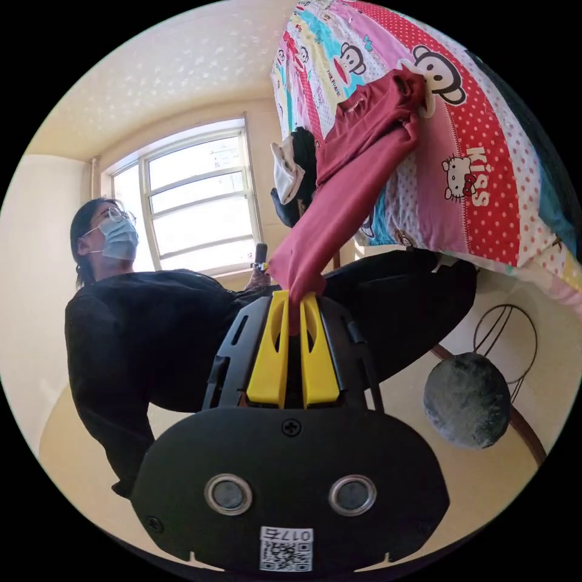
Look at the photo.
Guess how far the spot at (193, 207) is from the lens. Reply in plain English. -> The spot at (193, 207) sits about 5.9 ft away.
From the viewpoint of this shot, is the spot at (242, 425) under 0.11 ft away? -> no
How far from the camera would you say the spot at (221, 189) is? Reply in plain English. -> The spot at (221, 189) sits about 5.9 ft away.
